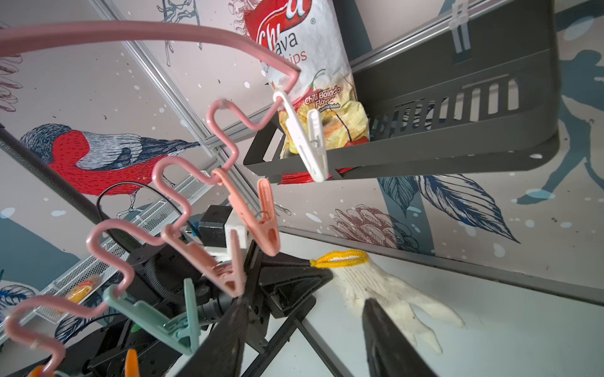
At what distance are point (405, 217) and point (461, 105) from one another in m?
0.327

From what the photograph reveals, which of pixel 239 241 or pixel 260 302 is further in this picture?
pixel 260 302

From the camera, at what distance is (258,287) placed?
0.750ft

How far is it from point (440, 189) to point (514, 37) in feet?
0.879

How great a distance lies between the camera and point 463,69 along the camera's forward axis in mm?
234

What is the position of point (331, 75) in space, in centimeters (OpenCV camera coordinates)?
(3.3, -12.3, 25.2)

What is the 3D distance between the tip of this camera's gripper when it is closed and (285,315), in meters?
0.183

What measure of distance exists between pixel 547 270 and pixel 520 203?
0.131m

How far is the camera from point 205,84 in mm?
600

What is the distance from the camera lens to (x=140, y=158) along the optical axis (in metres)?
0.647

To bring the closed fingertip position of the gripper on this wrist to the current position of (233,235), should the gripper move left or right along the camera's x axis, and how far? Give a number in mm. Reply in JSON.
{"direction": "left", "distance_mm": 66}

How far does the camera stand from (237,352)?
0.272 ft

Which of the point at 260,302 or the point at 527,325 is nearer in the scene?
the point at 260,302

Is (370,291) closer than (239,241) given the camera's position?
No

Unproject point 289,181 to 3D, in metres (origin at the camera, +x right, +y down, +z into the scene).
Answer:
(-0.023, -0.009, 0.367)

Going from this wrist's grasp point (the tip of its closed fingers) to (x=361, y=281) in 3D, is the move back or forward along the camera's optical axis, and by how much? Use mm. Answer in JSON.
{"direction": "forward", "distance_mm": 134}

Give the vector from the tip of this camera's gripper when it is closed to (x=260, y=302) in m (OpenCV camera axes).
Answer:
(-0.047, 0.065, 0.132)

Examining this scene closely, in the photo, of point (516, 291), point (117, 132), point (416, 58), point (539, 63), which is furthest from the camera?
point (117, 132)

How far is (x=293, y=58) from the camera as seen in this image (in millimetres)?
257

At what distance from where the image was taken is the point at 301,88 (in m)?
0.265

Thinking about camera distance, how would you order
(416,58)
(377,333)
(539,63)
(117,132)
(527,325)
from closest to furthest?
(377,333)
(539,63)
(416,58)
(527,325)
(117,132)

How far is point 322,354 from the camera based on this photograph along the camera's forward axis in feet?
1.462

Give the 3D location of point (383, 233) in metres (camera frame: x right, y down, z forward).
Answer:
(0.219, 0.119, 0.574)

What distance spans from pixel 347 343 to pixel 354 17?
552 millimetres

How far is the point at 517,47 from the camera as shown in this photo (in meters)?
0.201

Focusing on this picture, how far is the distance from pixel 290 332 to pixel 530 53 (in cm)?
59.1

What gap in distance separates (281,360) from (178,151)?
652 millimetres
